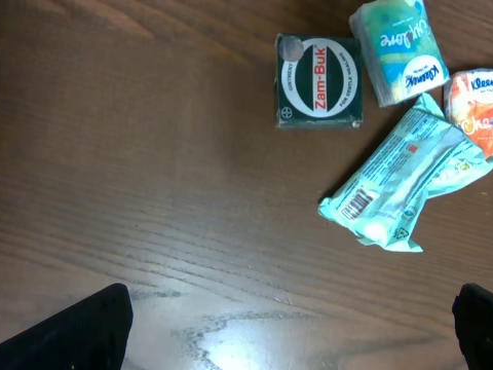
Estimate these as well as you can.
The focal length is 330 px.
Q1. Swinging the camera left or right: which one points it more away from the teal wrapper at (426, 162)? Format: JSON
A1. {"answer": "left"}

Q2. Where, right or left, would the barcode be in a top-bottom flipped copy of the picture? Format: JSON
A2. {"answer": "right"}

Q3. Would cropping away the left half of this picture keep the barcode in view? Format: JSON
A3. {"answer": "yes"}

